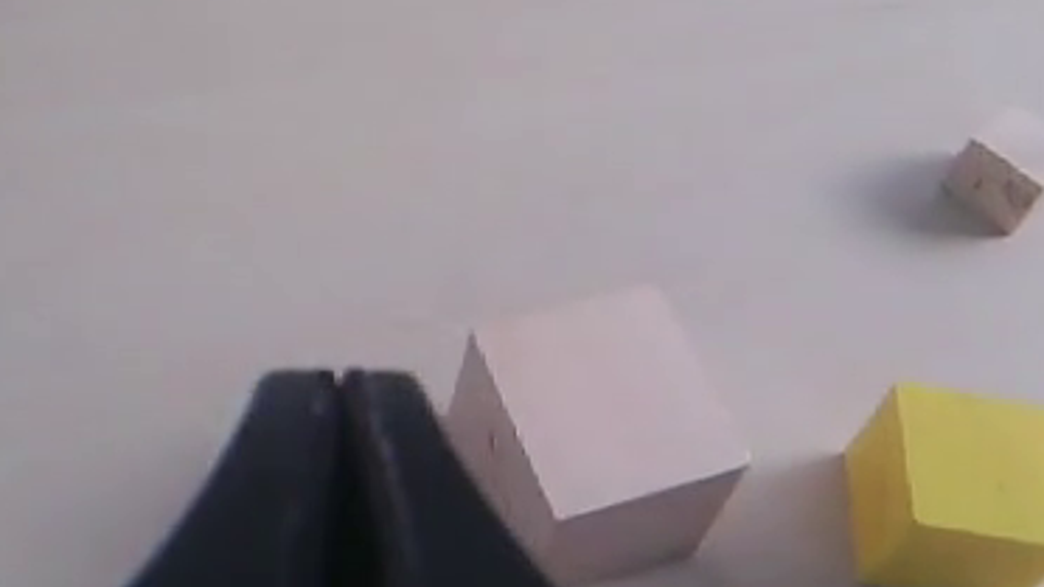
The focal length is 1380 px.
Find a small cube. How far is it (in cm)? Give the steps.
Pixel: (587, 422)
Opposite edges: (530, 316), (662, 561)
Apparent size = √((662 - 530)² + (561 - 316)²) = 278 px
Real size ≈ 10.9 cm
Depth = focal length · real size / apparent size = 1380 · 10.9 / 278 = 54.1 cm
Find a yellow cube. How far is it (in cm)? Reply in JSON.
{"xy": [955, 476], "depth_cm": 52.1}
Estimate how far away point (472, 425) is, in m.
0.546
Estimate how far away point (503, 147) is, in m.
0.691
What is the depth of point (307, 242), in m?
0.644
